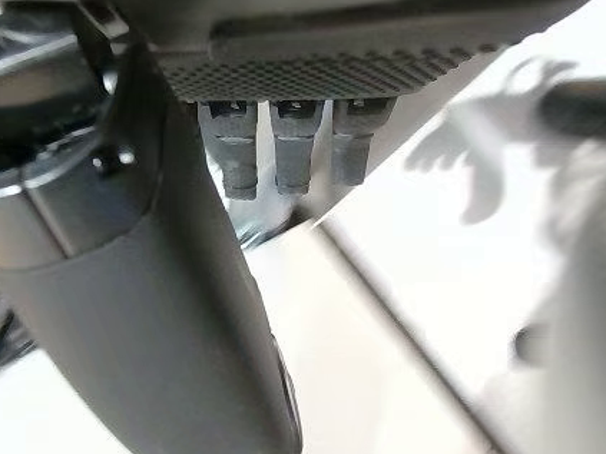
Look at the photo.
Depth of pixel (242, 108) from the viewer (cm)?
It's about 14 cm away.

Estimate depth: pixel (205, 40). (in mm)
Close to 54 mm.

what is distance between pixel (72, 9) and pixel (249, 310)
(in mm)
About 47 mm apart.

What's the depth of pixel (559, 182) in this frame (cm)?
I'd estimate 61 cm.

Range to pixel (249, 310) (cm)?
Maybe 7 cm.

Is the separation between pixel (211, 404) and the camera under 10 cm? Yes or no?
yes

